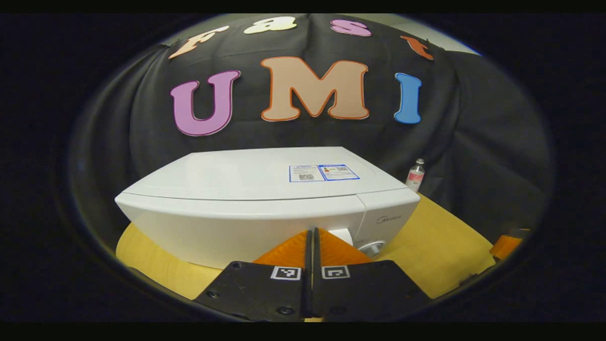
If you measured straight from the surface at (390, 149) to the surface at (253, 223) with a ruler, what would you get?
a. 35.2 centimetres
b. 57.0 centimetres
b. 57.0 centimetres
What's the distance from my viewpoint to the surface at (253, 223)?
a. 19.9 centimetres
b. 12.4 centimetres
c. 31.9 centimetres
b. 12.4 centimetres
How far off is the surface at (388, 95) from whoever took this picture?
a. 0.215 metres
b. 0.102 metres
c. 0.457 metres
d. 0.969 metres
c. 0.457 metres
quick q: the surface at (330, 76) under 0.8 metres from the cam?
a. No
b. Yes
b. Yes
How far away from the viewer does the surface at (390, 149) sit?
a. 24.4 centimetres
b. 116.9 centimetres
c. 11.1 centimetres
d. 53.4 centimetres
d. 53.4 centimetres
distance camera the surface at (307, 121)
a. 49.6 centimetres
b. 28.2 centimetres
a. 49.6 centimetres
